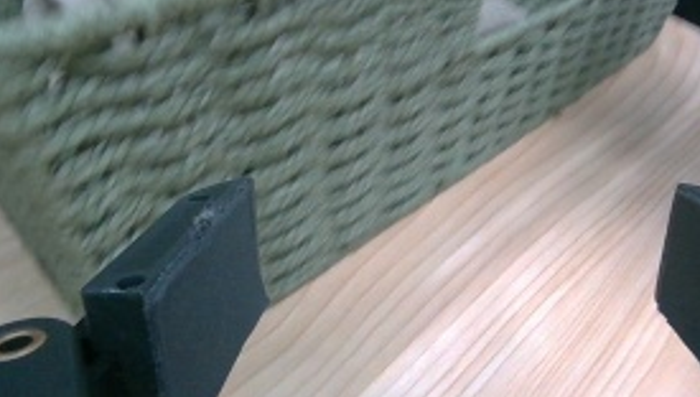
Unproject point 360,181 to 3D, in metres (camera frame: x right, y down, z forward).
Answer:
(0.004, -0.006, 0.201)

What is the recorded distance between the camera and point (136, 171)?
0.442 ft

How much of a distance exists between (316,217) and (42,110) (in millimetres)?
97

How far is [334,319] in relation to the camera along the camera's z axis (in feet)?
0.667

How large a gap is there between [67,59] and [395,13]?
91mm

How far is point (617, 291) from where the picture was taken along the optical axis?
219 millimetres

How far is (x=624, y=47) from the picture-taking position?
0.318 metres

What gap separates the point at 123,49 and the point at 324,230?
102 millimetres

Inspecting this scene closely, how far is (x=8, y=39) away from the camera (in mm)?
104

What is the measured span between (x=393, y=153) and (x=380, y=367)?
7.7 centimetres

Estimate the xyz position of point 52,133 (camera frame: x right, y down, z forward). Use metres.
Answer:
(-0.059, -0.013, 0.117)

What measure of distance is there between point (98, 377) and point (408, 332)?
14.6 centimetres

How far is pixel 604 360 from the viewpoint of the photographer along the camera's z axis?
19.6cm

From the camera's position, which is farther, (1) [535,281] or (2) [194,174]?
(1) [535,281]

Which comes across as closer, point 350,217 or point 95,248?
point 95,248

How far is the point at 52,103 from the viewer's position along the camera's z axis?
0.113 m

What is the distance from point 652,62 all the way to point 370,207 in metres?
0.252

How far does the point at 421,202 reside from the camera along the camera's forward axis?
241mm

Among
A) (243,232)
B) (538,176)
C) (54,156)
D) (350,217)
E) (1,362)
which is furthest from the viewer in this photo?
(538,176)

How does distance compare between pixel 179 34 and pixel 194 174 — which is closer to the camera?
pixel 179 34

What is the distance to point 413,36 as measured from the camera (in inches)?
6.96

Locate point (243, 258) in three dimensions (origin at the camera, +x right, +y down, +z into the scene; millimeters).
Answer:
(-17, 10, 93)

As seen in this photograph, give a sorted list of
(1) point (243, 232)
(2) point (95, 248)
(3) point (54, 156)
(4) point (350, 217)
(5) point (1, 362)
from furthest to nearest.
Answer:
(4) point (350, 217) → (2) point (95, 248) → (3) point (54, 156) → (1) point (243, 232) → (5) point (1, 362)
